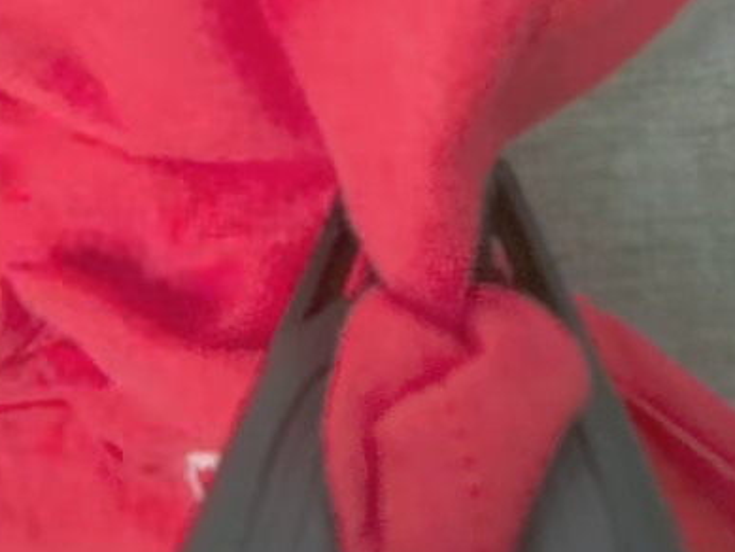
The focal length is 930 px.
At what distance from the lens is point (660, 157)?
135mm

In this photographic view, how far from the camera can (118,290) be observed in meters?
0.15

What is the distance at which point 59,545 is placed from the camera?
16.6cm

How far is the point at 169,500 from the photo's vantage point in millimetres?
159

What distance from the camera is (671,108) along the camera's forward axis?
0.13 metres

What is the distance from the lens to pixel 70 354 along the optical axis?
160 mm

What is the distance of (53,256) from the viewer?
6.05 inches

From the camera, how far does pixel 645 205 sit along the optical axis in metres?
0.14
